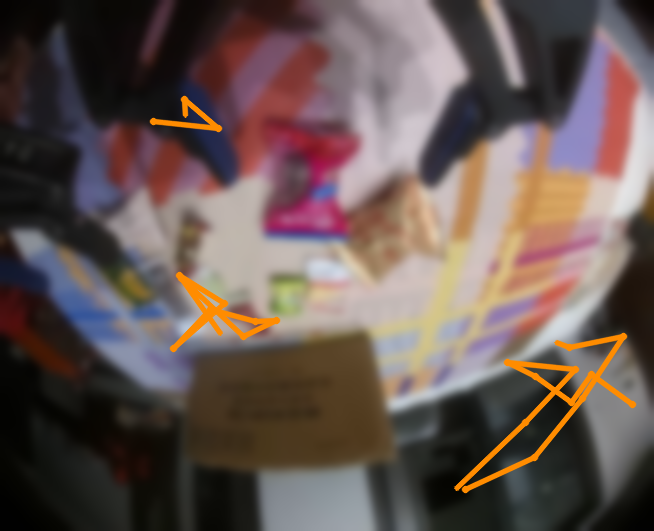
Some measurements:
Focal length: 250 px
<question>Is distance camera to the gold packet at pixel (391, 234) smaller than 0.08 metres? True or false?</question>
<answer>false</answer>
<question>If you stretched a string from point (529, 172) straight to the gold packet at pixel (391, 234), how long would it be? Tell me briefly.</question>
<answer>The distance is about 0.18 metres.</answer>
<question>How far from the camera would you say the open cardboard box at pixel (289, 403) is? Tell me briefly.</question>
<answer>I'd say 0.24 metres.</answer>
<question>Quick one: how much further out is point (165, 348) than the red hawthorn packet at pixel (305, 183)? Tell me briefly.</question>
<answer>Point (165, 348) is farther by 0.16 metres.</answer>
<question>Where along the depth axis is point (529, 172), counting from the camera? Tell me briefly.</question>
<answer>Maybe 0.19 metres.</answer>
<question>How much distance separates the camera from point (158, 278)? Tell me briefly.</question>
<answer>Approximately 0.20 metres.</answer>
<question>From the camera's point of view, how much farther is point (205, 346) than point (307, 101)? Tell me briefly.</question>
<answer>Estimated 0.16 metres.</answer>
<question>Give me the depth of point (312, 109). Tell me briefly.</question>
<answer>Estimated at 0.15 metres.</answer>
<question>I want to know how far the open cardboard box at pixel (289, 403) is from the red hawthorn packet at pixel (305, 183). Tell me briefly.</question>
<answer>Somewhere around 0.23 metres.</answer>
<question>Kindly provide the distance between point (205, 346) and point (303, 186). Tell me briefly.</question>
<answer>Around 0.28 metres.</answer>
